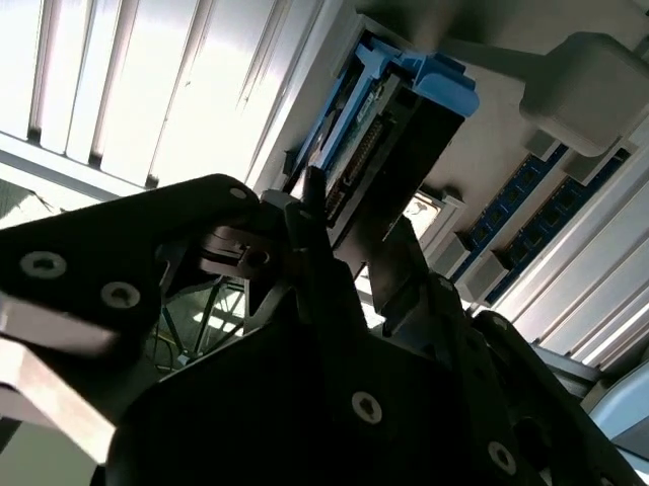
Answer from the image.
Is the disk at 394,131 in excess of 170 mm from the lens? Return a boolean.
false

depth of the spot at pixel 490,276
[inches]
about 11.9 in

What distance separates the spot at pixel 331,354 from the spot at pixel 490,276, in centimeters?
about 26.2 cm

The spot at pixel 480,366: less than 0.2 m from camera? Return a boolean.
true

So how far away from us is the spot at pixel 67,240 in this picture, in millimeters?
about 72 mm

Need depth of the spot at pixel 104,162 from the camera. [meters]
about 0.277 m

